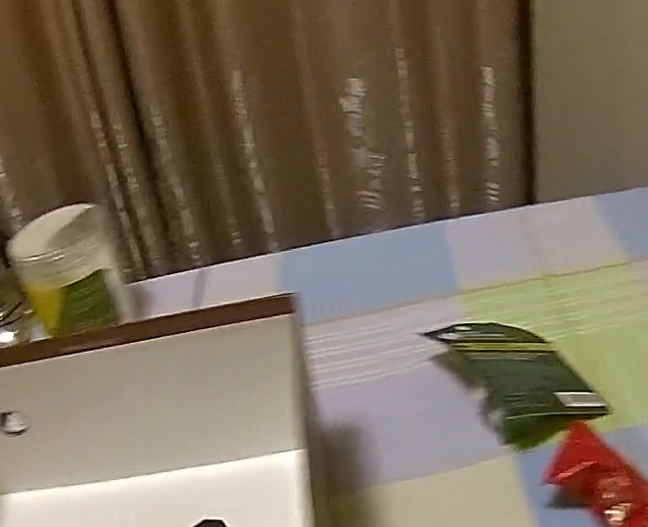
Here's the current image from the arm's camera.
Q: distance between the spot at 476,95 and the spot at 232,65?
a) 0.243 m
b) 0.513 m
b) 0.513 m

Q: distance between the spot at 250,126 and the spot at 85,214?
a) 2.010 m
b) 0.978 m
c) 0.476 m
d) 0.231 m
b) 0.978 m

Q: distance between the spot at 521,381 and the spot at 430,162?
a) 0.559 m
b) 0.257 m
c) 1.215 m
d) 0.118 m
c) 1.215 m

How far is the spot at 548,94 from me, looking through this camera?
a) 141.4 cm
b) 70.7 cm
a) 141.4 cm

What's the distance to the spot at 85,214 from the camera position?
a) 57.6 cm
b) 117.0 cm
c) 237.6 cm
a) 57.6 cm

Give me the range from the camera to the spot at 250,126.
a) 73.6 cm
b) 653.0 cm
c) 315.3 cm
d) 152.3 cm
d) 152.3 cm

